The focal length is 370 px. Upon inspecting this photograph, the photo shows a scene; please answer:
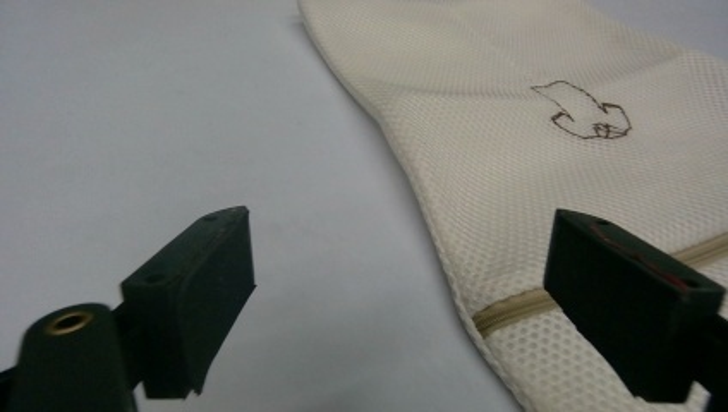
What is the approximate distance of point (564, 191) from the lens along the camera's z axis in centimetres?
22.0

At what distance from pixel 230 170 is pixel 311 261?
0.074 metres

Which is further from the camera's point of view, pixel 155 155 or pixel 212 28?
pixel 212 28

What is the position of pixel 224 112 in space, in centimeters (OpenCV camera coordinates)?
(-9.0, -6.0, 23.8)

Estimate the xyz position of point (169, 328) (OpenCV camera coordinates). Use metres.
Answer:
(-0.034, 0.021, 0.065)

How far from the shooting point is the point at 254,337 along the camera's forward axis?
156 mm

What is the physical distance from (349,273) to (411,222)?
4.6cm

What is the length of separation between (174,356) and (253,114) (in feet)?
0.648

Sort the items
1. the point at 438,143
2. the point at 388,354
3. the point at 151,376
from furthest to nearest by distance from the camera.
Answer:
the point at 438,143
the point at 388,354
the point at 151,376

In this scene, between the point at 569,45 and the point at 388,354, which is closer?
the point at 388,354

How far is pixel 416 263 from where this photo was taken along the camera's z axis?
0.187 metres

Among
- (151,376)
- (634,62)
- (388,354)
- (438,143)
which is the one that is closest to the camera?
(151,376)

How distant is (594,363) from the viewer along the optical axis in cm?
15.4

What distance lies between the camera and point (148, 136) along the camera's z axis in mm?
218

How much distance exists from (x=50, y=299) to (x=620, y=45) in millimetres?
452

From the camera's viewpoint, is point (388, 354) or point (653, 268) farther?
point (388, 354)

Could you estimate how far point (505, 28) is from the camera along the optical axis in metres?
0.337

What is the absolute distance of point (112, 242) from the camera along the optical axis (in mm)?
174

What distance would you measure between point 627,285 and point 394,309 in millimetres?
108

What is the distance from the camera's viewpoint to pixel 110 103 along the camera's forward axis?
233 millimetres

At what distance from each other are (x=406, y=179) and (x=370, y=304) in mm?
83

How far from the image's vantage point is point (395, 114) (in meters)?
0.238

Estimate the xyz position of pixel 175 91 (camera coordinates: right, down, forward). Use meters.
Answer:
(-0.125, -0.076, 0.246)
